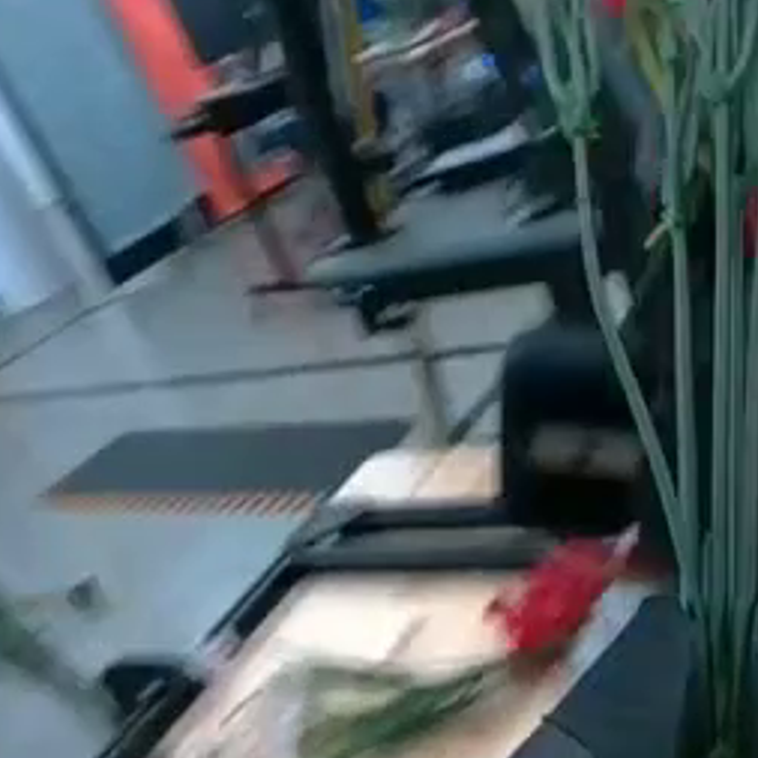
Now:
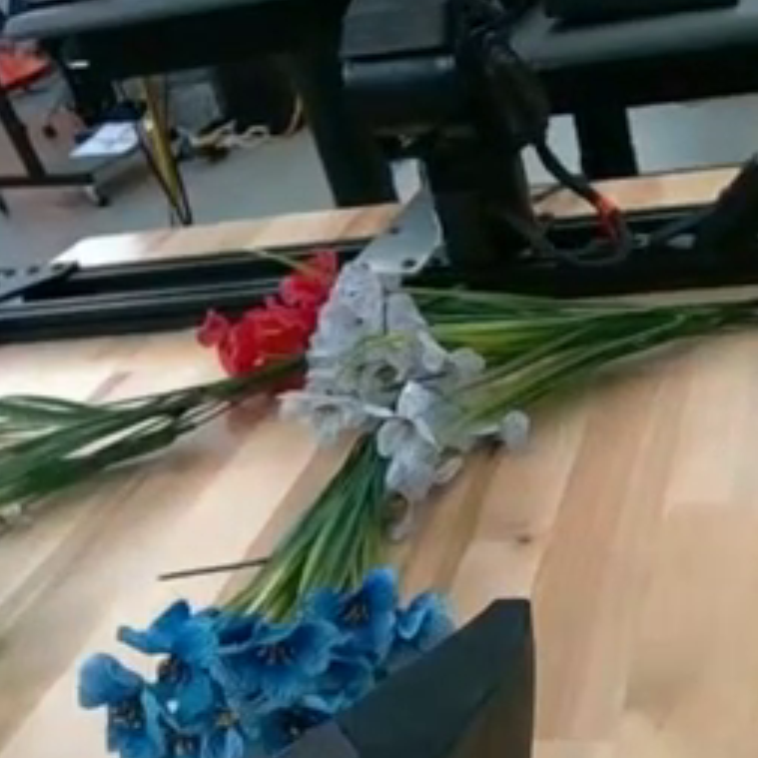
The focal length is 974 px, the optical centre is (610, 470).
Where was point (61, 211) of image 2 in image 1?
[310, 311]
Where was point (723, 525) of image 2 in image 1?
out of view
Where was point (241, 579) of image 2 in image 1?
out of view
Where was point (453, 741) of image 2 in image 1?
on the gripper
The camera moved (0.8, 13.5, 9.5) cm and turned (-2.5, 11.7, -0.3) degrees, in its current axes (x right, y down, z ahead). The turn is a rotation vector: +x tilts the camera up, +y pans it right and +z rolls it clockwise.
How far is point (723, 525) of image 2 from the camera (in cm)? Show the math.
In image 1: out of view, so can't triangulate
Depth ~ 36.8 cm
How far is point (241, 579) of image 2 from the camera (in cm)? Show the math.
In image 1: out of view, so can't triangulate
Depth ~ 39.3 cm
